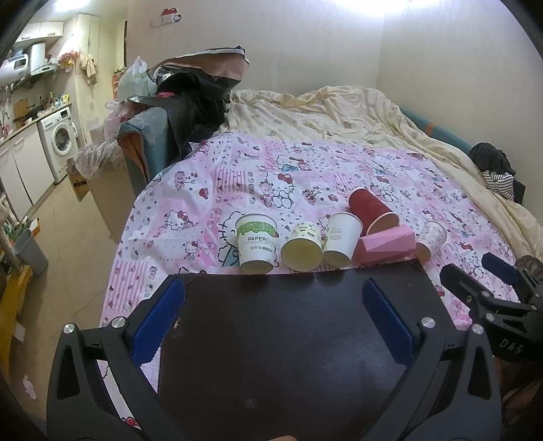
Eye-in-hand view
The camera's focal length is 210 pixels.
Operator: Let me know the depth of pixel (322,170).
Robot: Seen from the camera, pixel (322,170) lies at a depth of 632 millimetres.
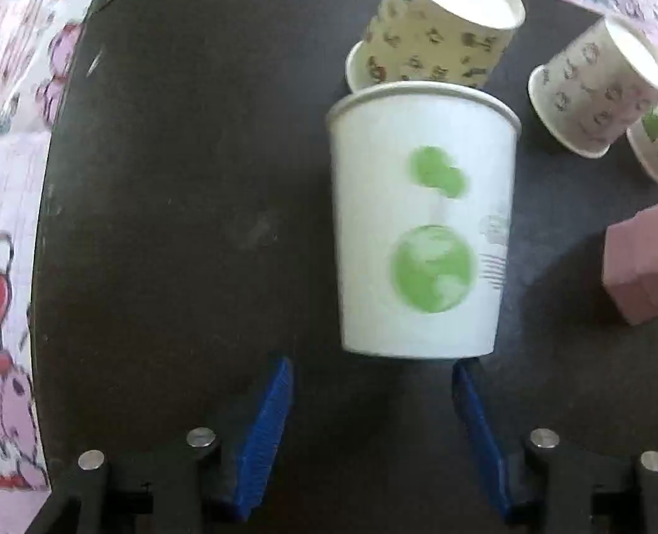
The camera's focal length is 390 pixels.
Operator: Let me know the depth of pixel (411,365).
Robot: Seen from the camera, pixel (411,365) lies at a depth of 158 millimetres.
